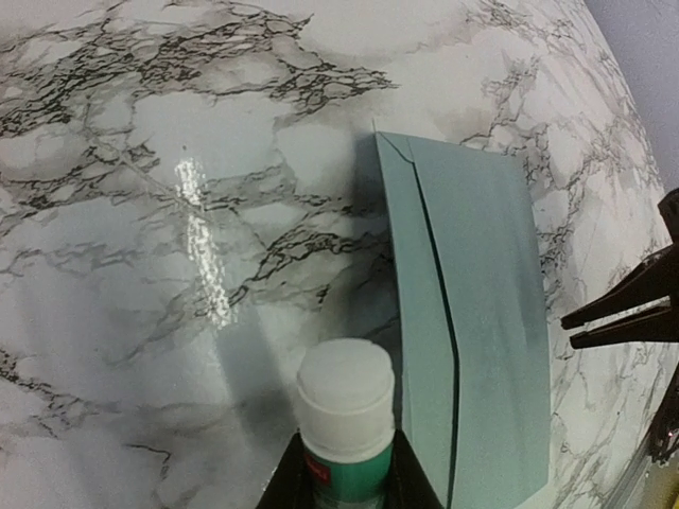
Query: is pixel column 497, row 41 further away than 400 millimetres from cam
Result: no
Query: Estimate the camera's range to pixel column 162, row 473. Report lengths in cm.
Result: 10.0 centimetres
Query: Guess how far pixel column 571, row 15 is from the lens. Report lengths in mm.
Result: 354 millimetres
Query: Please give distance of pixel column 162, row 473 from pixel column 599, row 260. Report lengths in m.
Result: 0.325 metres
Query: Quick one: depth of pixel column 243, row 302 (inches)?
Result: 4.8 inches
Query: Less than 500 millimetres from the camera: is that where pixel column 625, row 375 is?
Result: yes
